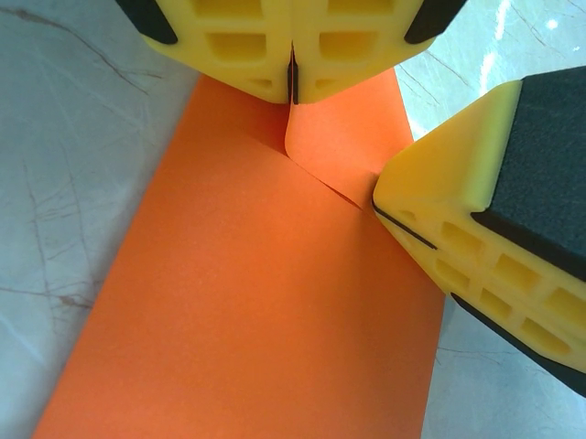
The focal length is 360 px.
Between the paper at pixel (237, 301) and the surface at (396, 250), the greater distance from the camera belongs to the surface at (396, 250).
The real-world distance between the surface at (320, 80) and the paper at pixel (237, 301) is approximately 2.0in.
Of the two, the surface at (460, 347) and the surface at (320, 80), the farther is the surface at (460, 347).
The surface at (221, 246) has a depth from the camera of 3.1in.
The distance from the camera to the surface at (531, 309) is 3.0in.
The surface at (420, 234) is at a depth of 3.5in.
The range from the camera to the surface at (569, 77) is 2.8in.
